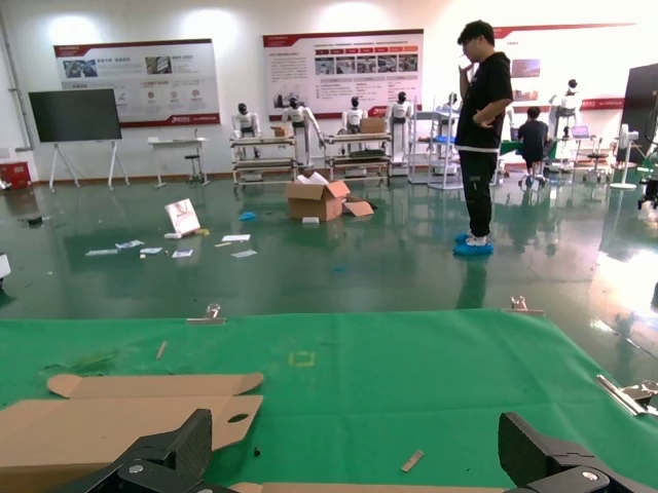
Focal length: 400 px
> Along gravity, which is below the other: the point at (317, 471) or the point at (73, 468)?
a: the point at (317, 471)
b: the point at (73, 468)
a: the point at (317, 471)
